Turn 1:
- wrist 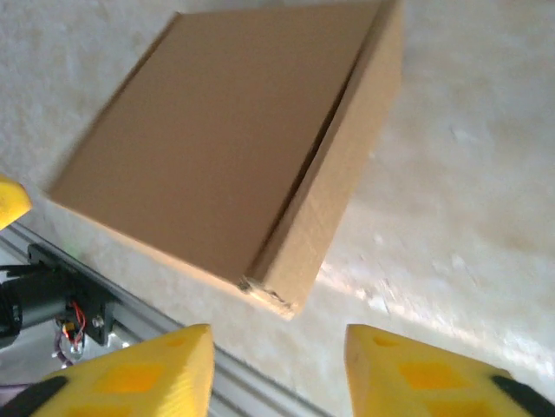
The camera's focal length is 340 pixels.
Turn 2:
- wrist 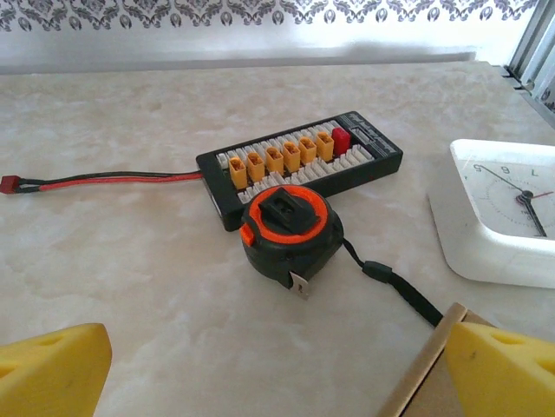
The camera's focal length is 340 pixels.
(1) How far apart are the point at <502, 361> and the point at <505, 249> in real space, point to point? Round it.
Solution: About 12 cm apart.
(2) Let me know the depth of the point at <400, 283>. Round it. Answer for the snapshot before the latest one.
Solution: Maybe 22 cm.
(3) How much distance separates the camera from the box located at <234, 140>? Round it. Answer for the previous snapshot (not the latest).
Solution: Depth: 15 cm.
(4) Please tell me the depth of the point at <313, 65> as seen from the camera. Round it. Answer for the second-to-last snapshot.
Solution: The depth is 15 cm.
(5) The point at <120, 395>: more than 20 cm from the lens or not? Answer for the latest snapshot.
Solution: no
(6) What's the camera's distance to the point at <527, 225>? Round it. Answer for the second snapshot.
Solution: Depth: 19 cm.
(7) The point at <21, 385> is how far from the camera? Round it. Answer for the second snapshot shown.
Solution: Maybe 6 cm.
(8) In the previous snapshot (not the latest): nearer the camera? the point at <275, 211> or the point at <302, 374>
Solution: The point at <275, 211> is nearer the lens.
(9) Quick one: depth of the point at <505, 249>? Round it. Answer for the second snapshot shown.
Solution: Estimated at 17 cm.
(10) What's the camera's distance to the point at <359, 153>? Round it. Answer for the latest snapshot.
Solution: 25 cm, roughly.
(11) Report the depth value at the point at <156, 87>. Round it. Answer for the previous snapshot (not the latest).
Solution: Approximately 19 cm.
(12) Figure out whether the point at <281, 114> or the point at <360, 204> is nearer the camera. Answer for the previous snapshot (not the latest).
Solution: The point at <281, 114> is closer to the camera.
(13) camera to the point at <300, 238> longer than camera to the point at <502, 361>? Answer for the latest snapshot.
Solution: yes
